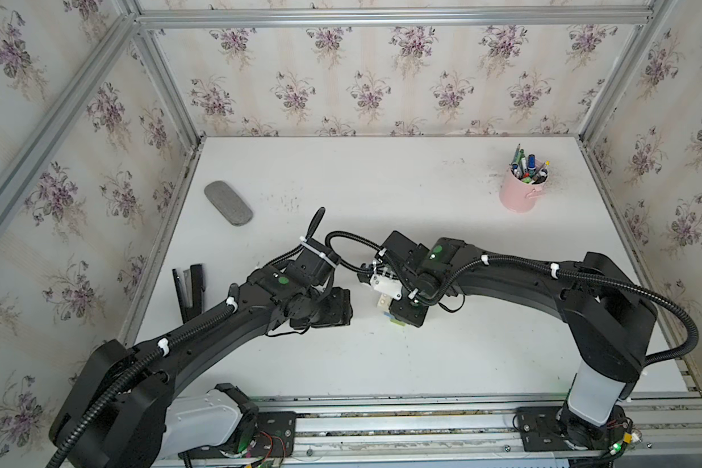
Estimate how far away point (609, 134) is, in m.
1.185
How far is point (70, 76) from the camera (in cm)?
77.5
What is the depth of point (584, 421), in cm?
63.6
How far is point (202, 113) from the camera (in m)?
1.180
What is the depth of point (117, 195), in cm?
91.3
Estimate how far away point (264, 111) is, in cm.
118.2
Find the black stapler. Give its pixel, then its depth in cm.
(189, 282), 90.3 cm
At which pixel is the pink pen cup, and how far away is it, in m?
(521, 186), 0.983 m
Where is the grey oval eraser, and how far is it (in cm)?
(219, 193), 105.0 cm
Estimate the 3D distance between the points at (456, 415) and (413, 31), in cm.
84.4
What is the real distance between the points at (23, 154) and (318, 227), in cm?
47.4
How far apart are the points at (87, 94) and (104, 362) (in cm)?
54.2
